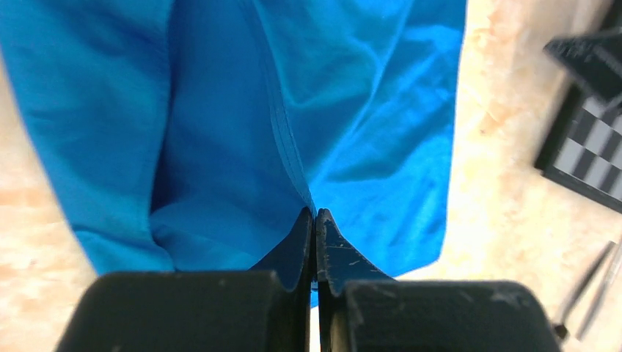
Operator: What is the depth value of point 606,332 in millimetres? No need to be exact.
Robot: 597 mm
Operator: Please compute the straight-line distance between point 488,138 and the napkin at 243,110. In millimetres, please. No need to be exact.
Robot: 264 mm
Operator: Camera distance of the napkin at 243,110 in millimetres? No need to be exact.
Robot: 226 mm
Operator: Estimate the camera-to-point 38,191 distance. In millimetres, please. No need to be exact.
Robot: 201 mm
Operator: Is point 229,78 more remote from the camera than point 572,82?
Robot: nope
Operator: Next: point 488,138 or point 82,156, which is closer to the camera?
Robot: point 82,156
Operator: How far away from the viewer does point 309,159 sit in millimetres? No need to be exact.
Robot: 260 mm
